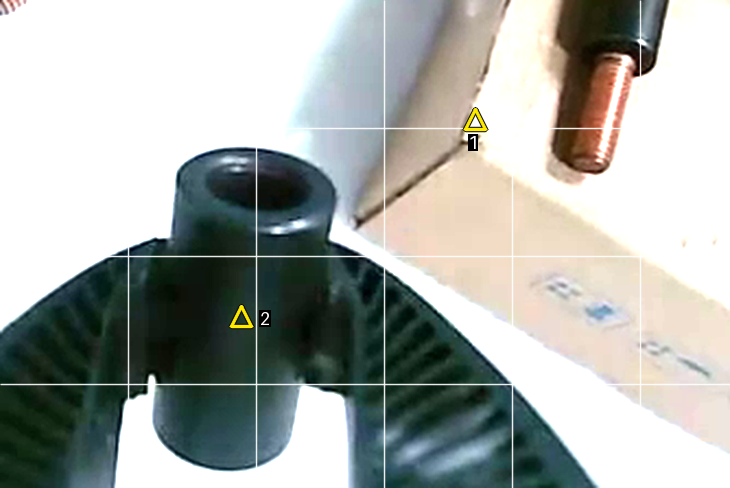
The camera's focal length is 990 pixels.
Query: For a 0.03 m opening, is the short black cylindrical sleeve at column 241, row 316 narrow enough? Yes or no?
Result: yes
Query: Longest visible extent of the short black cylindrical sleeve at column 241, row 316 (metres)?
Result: 0.041
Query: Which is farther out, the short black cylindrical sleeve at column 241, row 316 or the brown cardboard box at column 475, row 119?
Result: brown cardboard box
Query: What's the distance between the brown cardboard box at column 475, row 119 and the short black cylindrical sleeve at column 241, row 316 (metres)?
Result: 0.077
